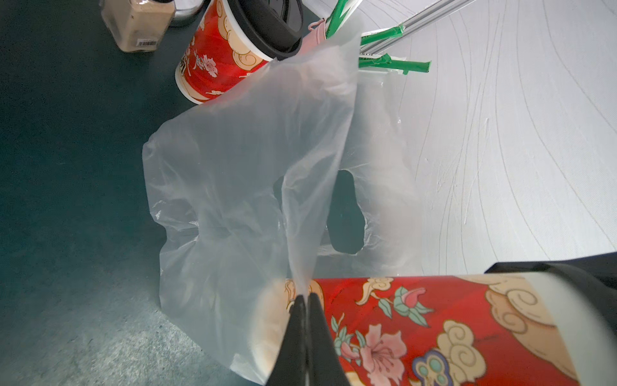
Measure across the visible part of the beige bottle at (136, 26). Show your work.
Physical size: about 6.7 cm
Endpoints: (106, 26), (168, 26)
Size in the image = 168 - 106 = 62 px
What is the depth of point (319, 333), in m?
0.072
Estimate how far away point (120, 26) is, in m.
0.225
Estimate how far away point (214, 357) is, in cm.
28.5
